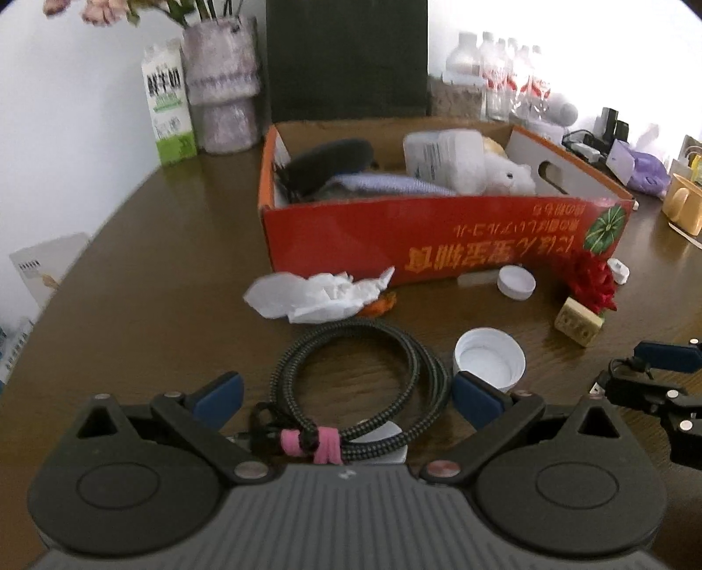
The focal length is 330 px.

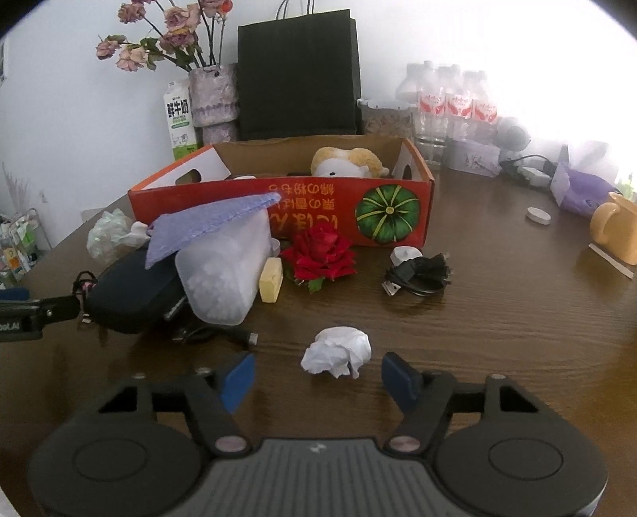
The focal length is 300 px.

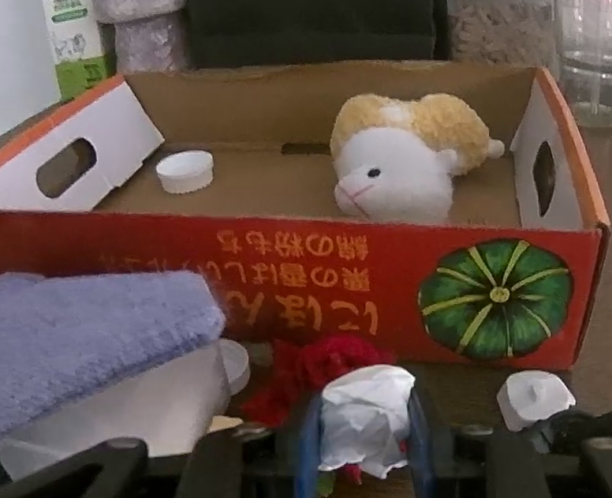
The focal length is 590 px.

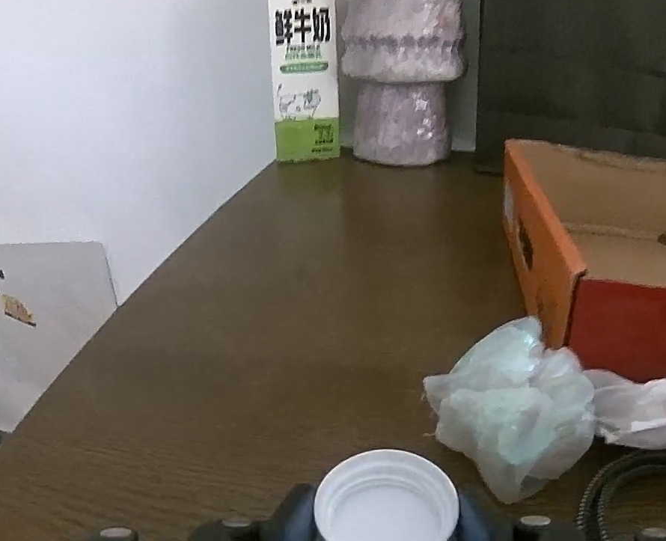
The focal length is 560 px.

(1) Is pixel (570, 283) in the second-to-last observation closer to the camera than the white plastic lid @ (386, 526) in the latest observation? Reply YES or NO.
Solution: NO
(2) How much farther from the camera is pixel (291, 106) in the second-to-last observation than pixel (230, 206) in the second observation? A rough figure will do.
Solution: 0.25m
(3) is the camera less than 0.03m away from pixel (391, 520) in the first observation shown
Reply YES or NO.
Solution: NO
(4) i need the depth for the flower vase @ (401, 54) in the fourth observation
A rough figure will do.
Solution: ~0.53m
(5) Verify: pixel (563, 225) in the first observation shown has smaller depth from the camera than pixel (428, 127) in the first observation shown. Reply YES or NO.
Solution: YES
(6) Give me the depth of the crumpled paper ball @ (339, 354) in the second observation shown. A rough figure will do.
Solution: ~0.16m
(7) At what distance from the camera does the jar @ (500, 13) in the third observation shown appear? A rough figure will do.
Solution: ~0.48m
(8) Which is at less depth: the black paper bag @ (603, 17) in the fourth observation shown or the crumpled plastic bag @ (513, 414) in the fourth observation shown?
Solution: the crumpled plastic bag
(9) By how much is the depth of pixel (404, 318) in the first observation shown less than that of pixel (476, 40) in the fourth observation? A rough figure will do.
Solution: 0.36m
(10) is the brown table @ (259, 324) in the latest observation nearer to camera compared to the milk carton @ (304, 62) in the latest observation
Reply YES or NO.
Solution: YES
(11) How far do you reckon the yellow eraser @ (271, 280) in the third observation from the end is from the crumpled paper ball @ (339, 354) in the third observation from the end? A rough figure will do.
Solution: ~0.09m
